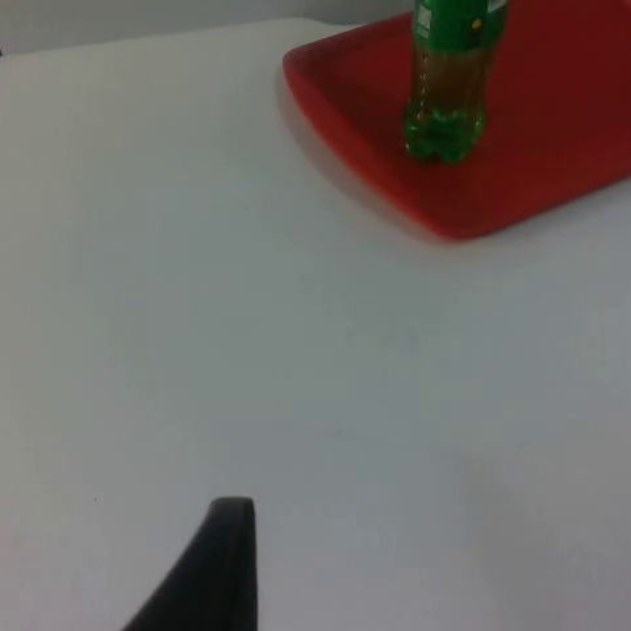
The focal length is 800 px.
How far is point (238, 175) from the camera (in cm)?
61.4
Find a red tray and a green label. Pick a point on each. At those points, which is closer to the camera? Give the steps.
Red tray: at (592, 82), depth ≈ 67.1 cm
Green label: at (448, 25), depth ≈ 51.9 cm
Depths: 51.9 < 67.1
Closer to the camera: green label
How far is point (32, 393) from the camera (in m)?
0.489
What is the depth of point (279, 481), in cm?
44.6
